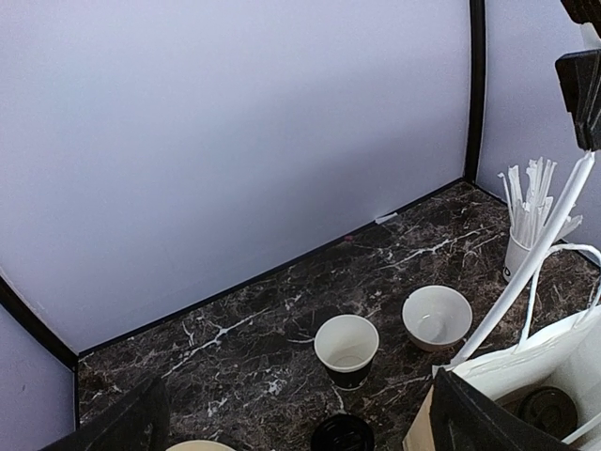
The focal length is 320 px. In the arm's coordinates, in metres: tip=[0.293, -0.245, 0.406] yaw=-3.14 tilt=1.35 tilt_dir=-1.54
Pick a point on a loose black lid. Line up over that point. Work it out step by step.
Loose black lid: at (343, 434)
Going straight down, the gripper lands: below the image
Error right in the image ≈ 0.006 m
Error up in the image ≈ 0.096 m
Image right, in the arm's axes = (cos(yaw), sin(yaw)) = (cos(-3.14), sin(-3.14)) = (-1.000, -0.002)
Image up, in the arm's axes = (-sin(yaw), cos(yaw)) = (0.002, -1.000)
Move = error right × image right + error up × image up = 0.006 × (-1.000, -0.002) + 0.096 × (0.002, -1.000) = (-0.006, -0.096) m
Goal = tip + move = (0.293, -0.245) + (-0.006, -0.096) = (0.287, -0.341) m
Length of the move = √((-0.006)² + (-0.096)²) = 0.096 m
Lined up before the move (within 0.02 m)? 0.096 ≥ 0.02, so no
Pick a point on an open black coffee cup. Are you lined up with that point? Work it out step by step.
Open black coffee cup: at (346, 349)
Going straight down, the gripper lands: below the image
Error right in the image ≈ 0.024 m
Error up in the image ≈ 0.206 m
Image right, in the arm's axes = (cos(yaw), sin(yaw)) = (cos(-3.14), sin(-3.14)) = (-1.000, -0.002)
Image up, in the arm's axes = (-sin(yaw), cos(yaw)) = (0.002, -1.000)
Move = error right × image right + error up × image up = 0.024 × (-1.000, -0.002) + 0.206 × (0.002, -1.000) = (-0.024, -0.206) m
Goal = tip + move = (0.293, -0.245) + (-0.024, -0.206) = (0.269, -0.451) m
Length of the move = √((-0.024)² + (-0.206)²) = 0.207 m
Lined up (within 0.02 m)? 0.207 ≥ 0.02, so no
